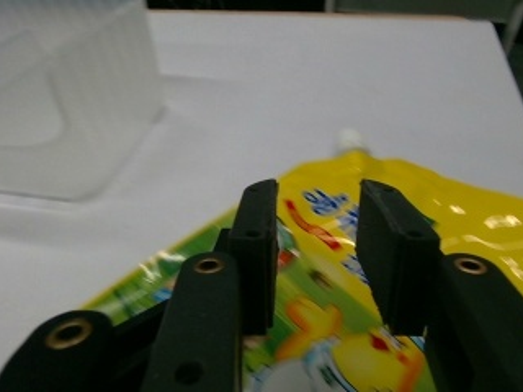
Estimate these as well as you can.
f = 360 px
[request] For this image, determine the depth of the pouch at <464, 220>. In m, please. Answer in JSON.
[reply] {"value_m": 0.190}
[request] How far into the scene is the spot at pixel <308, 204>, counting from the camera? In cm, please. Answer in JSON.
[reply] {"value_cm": 19.7}
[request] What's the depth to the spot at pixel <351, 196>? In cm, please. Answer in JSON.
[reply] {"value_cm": 20.1}
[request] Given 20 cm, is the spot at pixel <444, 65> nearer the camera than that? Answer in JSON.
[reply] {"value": false}
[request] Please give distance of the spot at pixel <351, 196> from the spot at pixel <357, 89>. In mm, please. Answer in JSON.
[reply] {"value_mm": 146}
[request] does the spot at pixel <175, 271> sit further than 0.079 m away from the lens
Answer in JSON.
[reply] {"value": true}
